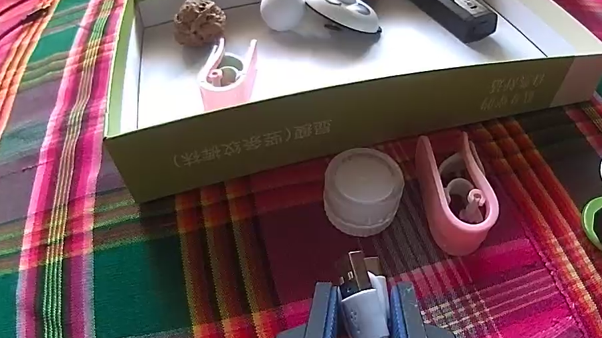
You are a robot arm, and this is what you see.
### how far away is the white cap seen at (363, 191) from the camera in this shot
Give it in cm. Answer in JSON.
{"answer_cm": 13.7}

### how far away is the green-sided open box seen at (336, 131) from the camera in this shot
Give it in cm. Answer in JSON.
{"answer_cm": 15.4}

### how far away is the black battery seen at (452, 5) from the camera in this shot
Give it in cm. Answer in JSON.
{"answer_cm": 22.5}

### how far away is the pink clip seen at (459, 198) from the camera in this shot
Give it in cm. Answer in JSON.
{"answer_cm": 14.8}

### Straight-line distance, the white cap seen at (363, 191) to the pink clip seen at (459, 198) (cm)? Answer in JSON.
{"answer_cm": 3.7}

